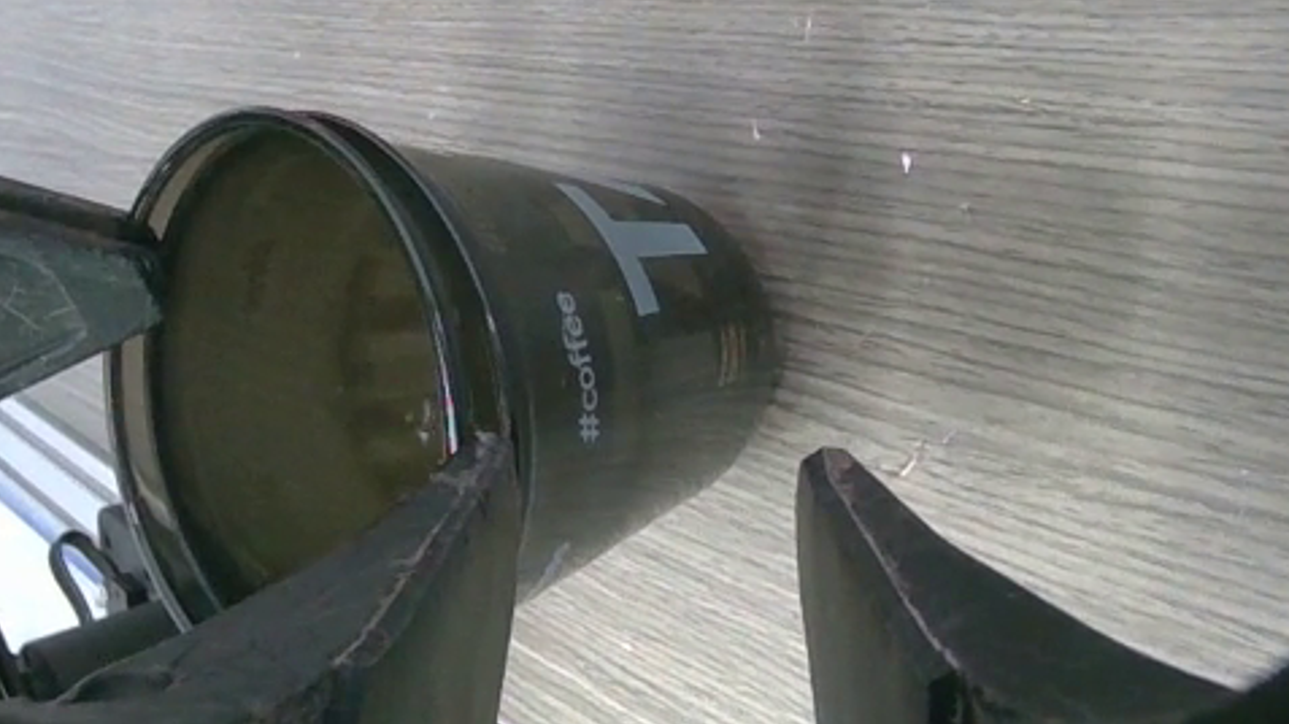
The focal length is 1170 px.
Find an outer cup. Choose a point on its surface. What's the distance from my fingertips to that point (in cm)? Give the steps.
Where the fingertips would meet: pixel (653, 475), depth ≈ 14.9 cm
Outer cup: pixel (425, 298), depth ≈ 15.8 cm
Ahead = object depth - fingertip depth = 15.8 - 14.9 = 0.9 cm
Right of the fingertips ≈ -3.1 cm
Down from the fingertips ≈ -2.3 cm
Straight-line distance = sqrt(ahead^2 + right^2 + down^2) = sqrt(0.9^2 + (-3.1)^2 + (-2.3)^2) = 4.0 cm
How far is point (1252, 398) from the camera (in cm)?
17.3
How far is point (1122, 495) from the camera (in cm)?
19.0
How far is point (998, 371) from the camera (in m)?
0.20
